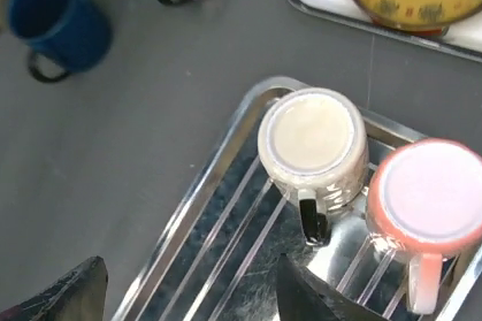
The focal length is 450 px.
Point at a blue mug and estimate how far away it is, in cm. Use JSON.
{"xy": [39, 6], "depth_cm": 51.7}
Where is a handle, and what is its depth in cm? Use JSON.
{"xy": [426, 267], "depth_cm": 31.6}
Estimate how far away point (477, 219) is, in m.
0.30
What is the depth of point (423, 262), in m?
0.31
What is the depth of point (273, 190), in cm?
43.9
